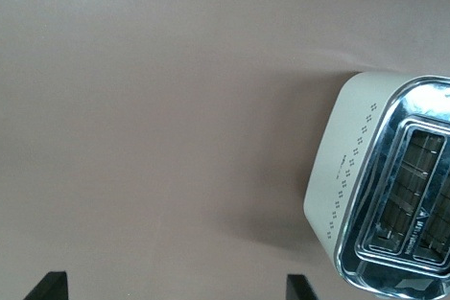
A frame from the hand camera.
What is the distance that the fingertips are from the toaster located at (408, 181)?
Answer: 34.5 centimeters.
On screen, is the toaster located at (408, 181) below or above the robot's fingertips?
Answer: Above.
